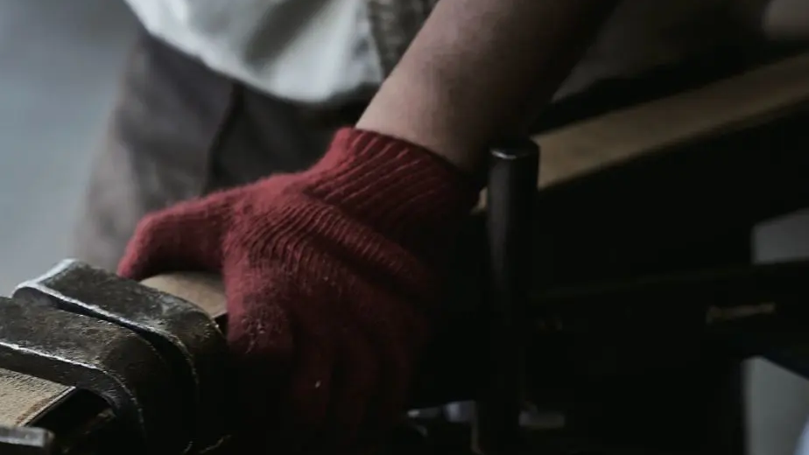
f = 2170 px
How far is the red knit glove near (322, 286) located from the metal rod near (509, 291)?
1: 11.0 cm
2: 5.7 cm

1

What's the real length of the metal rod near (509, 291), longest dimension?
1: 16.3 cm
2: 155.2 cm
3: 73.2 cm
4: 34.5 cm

1

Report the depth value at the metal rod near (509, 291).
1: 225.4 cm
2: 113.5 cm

2

